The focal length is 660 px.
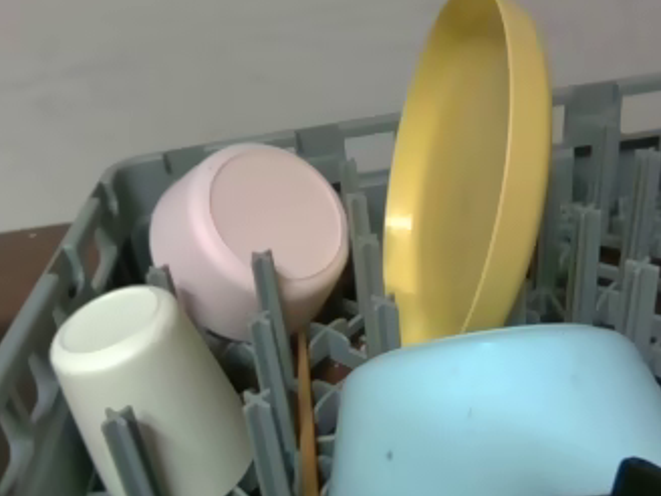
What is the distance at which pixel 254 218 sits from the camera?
0.35 metres

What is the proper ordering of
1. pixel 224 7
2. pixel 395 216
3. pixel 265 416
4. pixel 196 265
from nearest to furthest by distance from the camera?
pixel 265 416 → pixel 196 265 → pixel 395 216 → pixel 224 7

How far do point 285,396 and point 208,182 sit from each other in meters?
0.13

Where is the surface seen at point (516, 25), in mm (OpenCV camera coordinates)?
(69, -83, 255)

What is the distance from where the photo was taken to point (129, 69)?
556 mm

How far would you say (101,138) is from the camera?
58.1cm

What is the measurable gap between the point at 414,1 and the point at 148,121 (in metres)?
0.25

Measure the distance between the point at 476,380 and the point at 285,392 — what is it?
134 mm

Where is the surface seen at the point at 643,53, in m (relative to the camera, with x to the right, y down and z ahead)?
(0.264, -0.164, 0.587)

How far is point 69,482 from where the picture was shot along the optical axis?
28.0cm

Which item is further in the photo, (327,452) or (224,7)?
(224,7)

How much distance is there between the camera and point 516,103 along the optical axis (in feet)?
0.79

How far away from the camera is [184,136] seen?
585 mm

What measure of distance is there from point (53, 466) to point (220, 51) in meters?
0.39

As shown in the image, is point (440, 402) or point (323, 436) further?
point (323, 436)

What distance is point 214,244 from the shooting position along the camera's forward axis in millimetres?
338

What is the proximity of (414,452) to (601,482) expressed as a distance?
4.7 cm

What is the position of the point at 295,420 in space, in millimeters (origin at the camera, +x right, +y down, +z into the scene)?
(-19, 89, 334)

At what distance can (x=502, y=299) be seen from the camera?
24.8 cm

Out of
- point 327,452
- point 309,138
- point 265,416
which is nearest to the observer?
point 265,416

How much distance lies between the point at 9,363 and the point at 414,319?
211 mm

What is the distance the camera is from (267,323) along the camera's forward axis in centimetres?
29.7

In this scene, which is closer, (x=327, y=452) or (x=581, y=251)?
(x=327, y=452)
